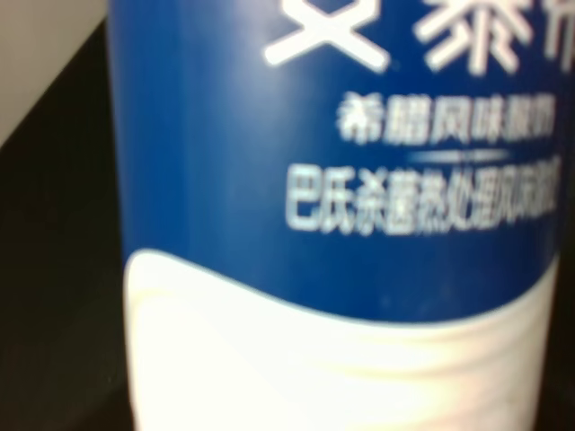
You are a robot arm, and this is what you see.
### From the camera's viewpoint, is point (25, 112) closer in than point (92, 272)? True or false?
False

### What's the depth to point (16, 94)? Roughly is fine. Reply in plain English.
Maybe 475 mm.

### Depth of point (48, 246) from the viewer? Roughly is fine. Reply in plain English.
I'd say 425 mm.

